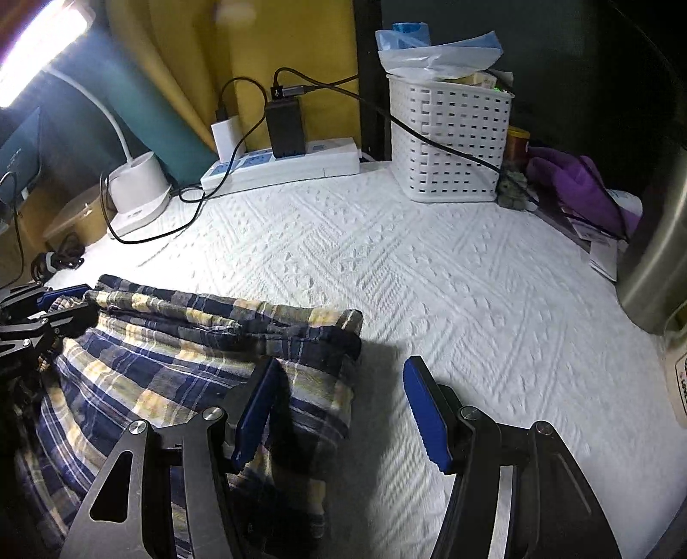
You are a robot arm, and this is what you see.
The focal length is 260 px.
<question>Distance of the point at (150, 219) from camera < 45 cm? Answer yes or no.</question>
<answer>Yes.</answer>
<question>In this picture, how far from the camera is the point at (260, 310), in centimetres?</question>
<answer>About 12.3 cm.</answer>
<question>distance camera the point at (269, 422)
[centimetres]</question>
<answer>About 9.3 cm.</answer>
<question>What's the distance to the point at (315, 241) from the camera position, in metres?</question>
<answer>About 0.202 m.</answer>
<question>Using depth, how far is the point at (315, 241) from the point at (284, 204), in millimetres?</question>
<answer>About 71 mm.</answer>
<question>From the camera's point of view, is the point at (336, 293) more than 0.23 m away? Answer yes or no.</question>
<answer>No.</answer>
